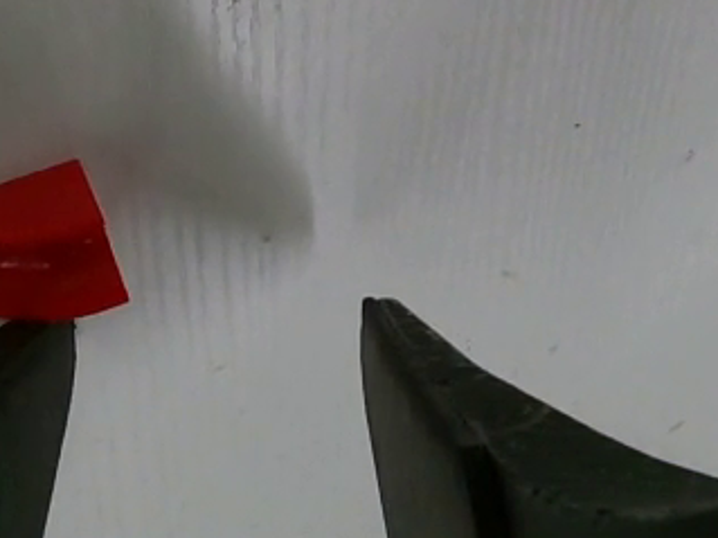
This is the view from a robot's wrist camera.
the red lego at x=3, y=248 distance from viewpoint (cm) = 12.1
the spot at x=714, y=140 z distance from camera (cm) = 19.4
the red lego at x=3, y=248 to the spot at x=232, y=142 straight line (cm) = 4.1
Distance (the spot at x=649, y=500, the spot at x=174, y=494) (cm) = 13.0
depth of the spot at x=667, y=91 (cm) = 17.9
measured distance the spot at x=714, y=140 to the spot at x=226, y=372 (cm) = 11.3
